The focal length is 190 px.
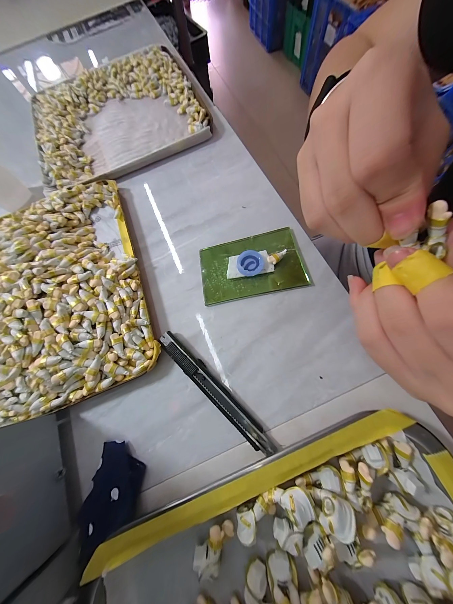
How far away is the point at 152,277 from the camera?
21.2 centimetres

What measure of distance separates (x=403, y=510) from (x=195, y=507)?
13.6cm

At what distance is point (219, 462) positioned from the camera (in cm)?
15.5

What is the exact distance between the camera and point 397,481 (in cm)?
12.9

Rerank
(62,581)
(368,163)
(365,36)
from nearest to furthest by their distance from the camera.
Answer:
1. (368,163)
2. (62,581)
3. (365,36)

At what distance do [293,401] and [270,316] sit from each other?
0.076m

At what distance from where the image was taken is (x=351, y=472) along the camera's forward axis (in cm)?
13.1

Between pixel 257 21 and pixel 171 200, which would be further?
pixel 257 21

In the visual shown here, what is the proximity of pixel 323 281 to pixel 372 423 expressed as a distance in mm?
120

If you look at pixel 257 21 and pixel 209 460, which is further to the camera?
pixel 257 21

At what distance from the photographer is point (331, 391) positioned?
6.39 inches

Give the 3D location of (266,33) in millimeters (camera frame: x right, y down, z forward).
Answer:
(286, -1936, 1381)

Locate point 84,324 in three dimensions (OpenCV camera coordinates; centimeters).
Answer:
(-12.6, 2.0, 17.1)

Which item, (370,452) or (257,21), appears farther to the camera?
(257,21)

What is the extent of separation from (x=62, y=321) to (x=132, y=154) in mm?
240

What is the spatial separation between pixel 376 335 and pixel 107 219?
29.2 cm

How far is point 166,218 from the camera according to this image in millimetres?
232

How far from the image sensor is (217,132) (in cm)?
26.4

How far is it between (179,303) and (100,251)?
0.364 feet

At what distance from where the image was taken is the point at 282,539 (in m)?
0.125

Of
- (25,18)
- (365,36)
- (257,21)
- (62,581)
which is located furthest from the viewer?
(257,21)

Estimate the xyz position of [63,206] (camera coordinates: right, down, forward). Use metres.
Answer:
(-0.193, -0.113, 0.227)

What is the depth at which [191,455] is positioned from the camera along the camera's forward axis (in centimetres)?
15.8
